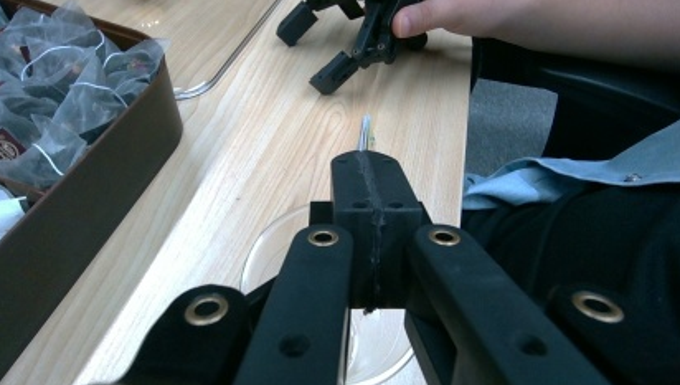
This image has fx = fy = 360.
As the crow flies, the spot at [629, 32] to the tea bags at pixel [43, 85] is 17.3 inches.
The spot at [151, 66] and the spot at [629, 309] are 10.3 inches apart.
A straight line from the spot at [180, 253] to the spot at [103, 242] would be 1.8 inches long.
In the real scene, the spot at [83, 240] and the spot at [471, 285] are separated by 8.6 inches, point to point.
The depth of the spot at [471, 285] is 2.5 inches.
From the lens, the tea bags at pixel [43, 85] is about 8.0 inches away.
Relative to the camera, the spot at [629, 32] sits at a depth of 12.2 inches.
